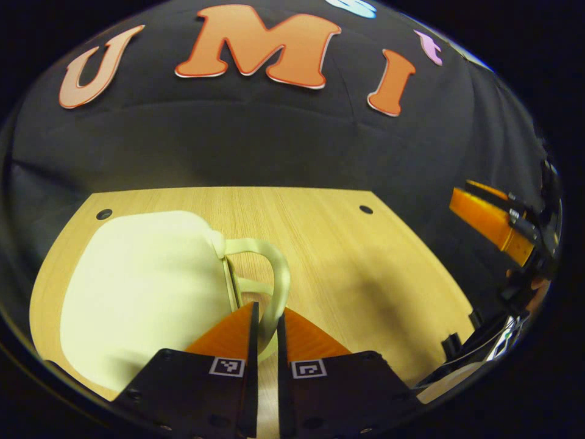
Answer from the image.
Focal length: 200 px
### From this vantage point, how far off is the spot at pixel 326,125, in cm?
49.3 cm.

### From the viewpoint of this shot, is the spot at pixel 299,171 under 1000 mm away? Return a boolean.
True

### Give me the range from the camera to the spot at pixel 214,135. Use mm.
435 mm.

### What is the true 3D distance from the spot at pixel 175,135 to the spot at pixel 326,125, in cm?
41.1 cm.

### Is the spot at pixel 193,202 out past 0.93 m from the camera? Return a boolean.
False

